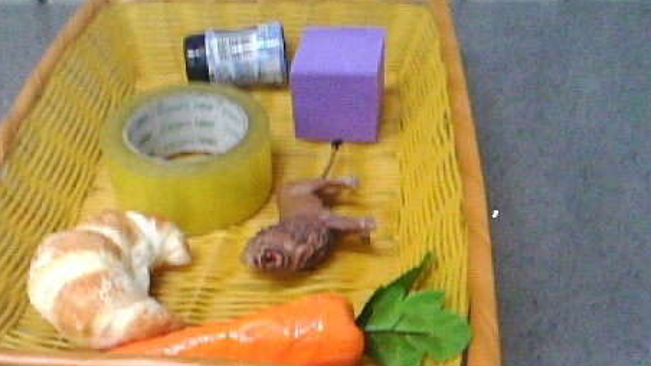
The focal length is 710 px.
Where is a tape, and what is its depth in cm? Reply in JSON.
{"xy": [185, 149], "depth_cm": 51.6}
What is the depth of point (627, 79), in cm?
58.8
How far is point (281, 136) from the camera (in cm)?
53.2
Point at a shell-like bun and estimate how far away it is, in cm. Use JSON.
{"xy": [90, 278], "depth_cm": 36.1}
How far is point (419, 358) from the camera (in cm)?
33.6
